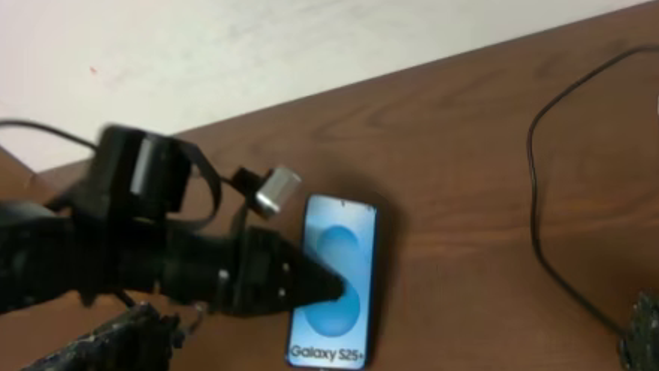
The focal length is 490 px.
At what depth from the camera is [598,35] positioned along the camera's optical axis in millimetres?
590

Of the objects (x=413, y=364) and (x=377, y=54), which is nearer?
(x=413, y=364)

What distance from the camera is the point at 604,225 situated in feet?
1.409

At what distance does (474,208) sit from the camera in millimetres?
513

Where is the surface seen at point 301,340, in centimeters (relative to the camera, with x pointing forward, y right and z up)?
(44.1, -2.4, -13.7)

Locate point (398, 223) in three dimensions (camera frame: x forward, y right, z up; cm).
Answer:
(55.2, 8.0, -4.3)

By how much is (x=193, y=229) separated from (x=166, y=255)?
3.9cm

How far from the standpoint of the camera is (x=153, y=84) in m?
0.836

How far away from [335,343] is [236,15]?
19.34 inches

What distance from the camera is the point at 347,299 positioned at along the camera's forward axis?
18.08 inches

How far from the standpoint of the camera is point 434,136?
2.014 ft

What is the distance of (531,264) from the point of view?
0.442 meters

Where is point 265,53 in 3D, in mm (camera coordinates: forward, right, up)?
(752, -96, 203)

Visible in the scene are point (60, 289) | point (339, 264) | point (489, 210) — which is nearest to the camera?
point (60, 289)

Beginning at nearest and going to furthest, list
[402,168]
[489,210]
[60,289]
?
[60,289] → [489,210] → [402,168]

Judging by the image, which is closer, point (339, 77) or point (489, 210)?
point (489, 210)

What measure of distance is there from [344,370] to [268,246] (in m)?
0.142

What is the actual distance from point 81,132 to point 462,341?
0.818m

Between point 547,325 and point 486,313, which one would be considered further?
point 486,313

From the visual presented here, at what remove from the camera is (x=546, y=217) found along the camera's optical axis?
465 millimetres

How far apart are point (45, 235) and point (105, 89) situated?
1.953 feet

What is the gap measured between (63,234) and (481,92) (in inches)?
19.57

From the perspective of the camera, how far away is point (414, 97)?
2.243ft
